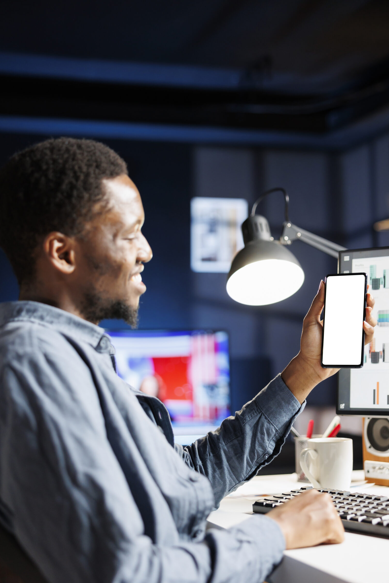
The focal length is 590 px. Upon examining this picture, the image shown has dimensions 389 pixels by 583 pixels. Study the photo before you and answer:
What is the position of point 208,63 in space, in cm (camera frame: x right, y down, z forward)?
(8, -136, 350)

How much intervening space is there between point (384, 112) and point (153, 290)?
189cm

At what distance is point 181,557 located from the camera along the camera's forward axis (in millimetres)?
677

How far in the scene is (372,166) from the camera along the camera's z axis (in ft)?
13.7

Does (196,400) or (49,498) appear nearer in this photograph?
(49,498)

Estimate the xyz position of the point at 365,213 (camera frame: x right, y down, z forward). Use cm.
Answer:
(124, -56, 424)

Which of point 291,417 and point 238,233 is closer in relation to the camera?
point 291,417

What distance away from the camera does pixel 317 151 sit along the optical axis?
4.41 meters

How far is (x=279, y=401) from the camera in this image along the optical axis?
3.94ft

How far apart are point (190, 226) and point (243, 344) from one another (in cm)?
90

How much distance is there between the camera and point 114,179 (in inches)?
37.1

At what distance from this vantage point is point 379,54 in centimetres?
345

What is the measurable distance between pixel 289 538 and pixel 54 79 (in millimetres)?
3481

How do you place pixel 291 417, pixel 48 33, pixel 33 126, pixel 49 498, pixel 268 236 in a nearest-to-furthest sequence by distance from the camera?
1. pixel 49 498
2. pixel 291 417
3. pixel 268 236
4. pixel 48 33
5. pixel 33 126

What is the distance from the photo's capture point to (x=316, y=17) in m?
3.04

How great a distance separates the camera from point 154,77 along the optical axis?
372 centimetres

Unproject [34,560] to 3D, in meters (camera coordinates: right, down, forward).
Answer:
(-0.18, 0.31, 0.67)

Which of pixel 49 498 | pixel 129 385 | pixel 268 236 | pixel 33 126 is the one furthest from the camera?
pixel 33 126

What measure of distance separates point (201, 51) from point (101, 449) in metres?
3.08

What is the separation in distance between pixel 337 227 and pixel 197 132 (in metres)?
1.29

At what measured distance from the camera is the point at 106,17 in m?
2.97

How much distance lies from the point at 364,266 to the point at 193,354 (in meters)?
2.43

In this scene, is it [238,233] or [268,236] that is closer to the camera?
[268,236]
